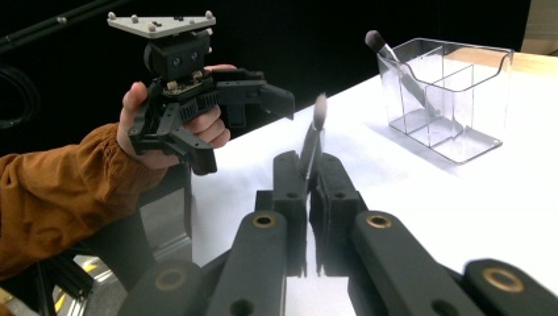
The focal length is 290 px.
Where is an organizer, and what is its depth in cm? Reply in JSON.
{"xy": [446, 78], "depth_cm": 29.0}
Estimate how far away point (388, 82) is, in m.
0.348
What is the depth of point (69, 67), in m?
0.794
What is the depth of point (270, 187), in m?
0.377
